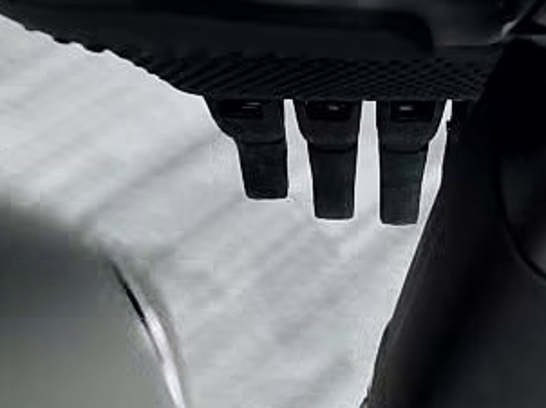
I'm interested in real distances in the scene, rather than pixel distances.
Pixel (112, 152) and pixel (461, 349) sit about fifty-five centimetres from each other.
The camera is separated from pixel (348, 136) by fifteen centimetres.
Measured in 3D, the distance from pixel (348, 136) to pixel (255, 49) is nine centimetres.
In camera coordinates, pixel (461, 349) has a depth of six centimetres.
